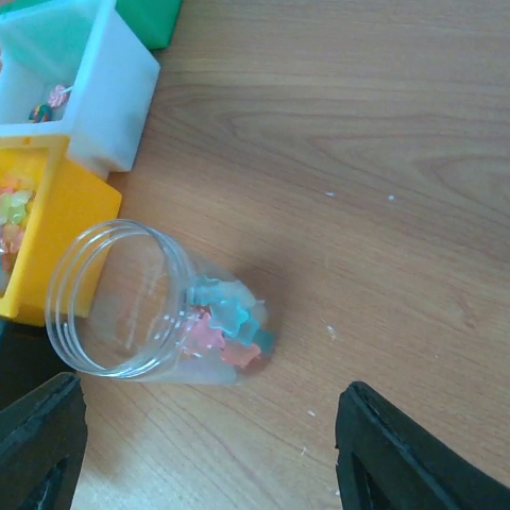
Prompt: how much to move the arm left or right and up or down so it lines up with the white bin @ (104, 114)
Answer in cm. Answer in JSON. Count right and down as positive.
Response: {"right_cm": -8.2, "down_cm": -3.3}

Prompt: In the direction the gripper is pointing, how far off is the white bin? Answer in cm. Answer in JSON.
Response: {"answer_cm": 24.2}

